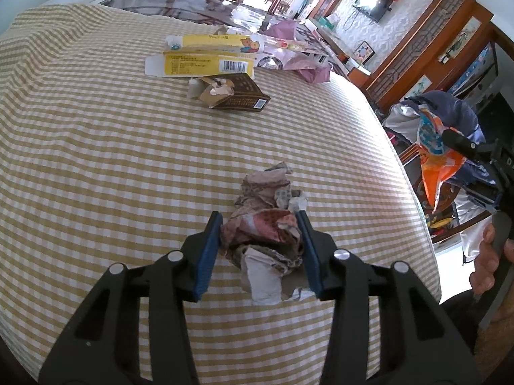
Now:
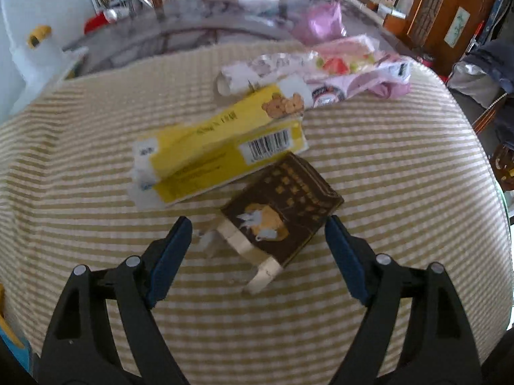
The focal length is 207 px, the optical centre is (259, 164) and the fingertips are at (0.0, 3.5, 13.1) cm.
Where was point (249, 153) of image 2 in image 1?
[222, 66]
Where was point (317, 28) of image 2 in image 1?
[279, 32]
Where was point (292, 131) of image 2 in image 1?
[248, 65]
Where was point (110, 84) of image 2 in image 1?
[135, 20]
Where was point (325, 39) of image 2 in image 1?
[281, 38]
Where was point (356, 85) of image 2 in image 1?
[291, 62]
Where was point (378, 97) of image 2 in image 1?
[305, 79]
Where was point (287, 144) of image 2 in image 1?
[243, 70]
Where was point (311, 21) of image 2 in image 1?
[277, 27]
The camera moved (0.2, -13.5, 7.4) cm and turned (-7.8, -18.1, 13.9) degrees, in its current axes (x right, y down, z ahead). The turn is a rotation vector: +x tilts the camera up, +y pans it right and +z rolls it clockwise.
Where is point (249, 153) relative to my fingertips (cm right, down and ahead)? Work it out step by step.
Same point in image 1: (222, 66)
Lens distortion: too large to triangulate
Estimated depth ≈ 14.2 cm
Right of the camera = (x - centre x) × depth / focal length = (249 - 259) × 14.2 / 207 = -0.7 cm
Down from the camera = (y - centre y) × depth / focal length = (153 - 164) × 14.2 / 207 = -0.8 cm
Offset = (right, down, depth) - fingertips = (-0.7, -0.8, 14.2) - (0.0, 3.5, 13.1) = (-0.7, -4.3, 1.1) cm
Between the fingers? no
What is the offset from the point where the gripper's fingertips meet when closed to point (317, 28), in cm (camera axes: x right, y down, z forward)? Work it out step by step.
Same point in image 1: (279, 32)
Lens distortion: too large to triangulate
Estimated depth ≈ 17.5 cm
Right of the camera ≈ 6.1 cm
Down from the camera ≈ -14.1 cm
Offset = (right, down, depth) - fingertips = (6.1, -14.1, 17.5) - (0.0, 3.5, 13.1) = (6.1, -17.6, 4.4) cm
Between the fingers? no
